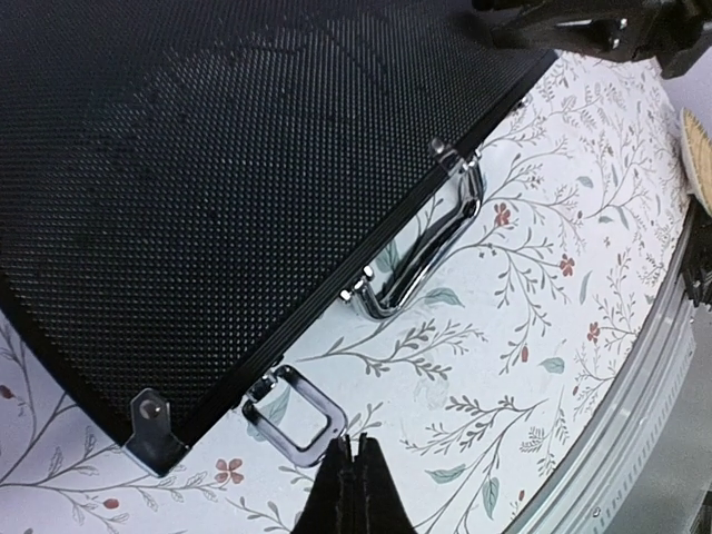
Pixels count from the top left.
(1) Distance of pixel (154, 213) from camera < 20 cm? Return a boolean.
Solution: true
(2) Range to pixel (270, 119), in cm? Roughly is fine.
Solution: 11 cm
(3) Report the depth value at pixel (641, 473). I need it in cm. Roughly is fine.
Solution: 28 cm
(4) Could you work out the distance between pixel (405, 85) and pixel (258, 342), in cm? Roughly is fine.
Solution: 11 cm
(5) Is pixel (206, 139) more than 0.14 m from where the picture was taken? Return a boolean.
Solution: false
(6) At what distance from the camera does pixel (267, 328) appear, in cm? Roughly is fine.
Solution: 11 cm
